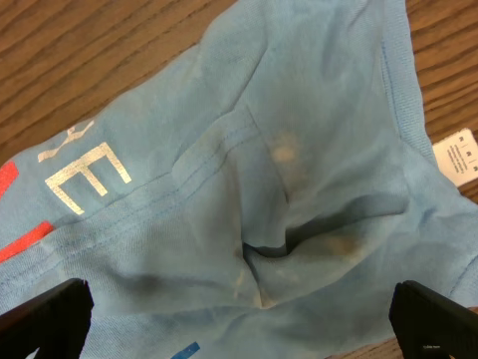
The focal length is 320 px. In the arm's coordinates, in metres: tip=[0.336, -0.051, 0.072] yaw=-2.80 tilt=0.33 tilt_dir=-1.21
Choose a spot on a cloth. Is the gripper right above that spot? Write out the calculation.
Cloth: at (245, 200)
Where the gripper would land: (242, 237)
Error right in the image ≈ 0.002 m
Error up in the image ≈ 0.017 m
Image right, in the arm's axes = (cos(yaw), sin(yaw)) = (cos(-2.80), sin(-2.80)) = (-0.942, -0.335)
Image up, in the arm's axes = (-sin(yaw), cos(yaw)) = (0.335, -0.942)
Move = error right · image right + error up · image up = 0.002 · (-0.942, -0.335) + 0.017 · (0.335, -0.942) = (0.004, -0.017) m
New position = tip + move = (0.336, -0.051) + (0.004, -0.017) = (0.340, -0.068) m
Distance to move = √(0.004² + (-0.017)²) = 0.017 m
Lined up (within 0.02 m)? 0.017 < 0.02, so yes
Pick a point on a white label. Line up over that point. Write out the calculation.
White label: at (457, 151)
Where the gripper would land: (242, 237)
Error right in the image ≈ 0.114 m
Error up in the image ≈ 0.042 m
Image right, in the arm's axes = (cos(yaw), sin(yaw)) = (cos(-2.80), sin(-2.80)) = (-0.942, -0.335)
Image up, in the arm's axes = (-sin(yaw), cos(yaw)) = (0.335, -0.942)
Move = error right · image right + error up · image up = 0.114 · (-0.942, -0.335) + 0.042 · (0.335, -0.942) = (-0.093, -0.078) m
New position = tip + move = (0.336, -0.051) + (-0.093, -0.078) = (0.243, -0.129) m
Distance to move = √((-0.093)² + (-0.078)²) = 0.121 m
Lined up already (within 0.02 m)? 0.121 ≥ 0.02, so no
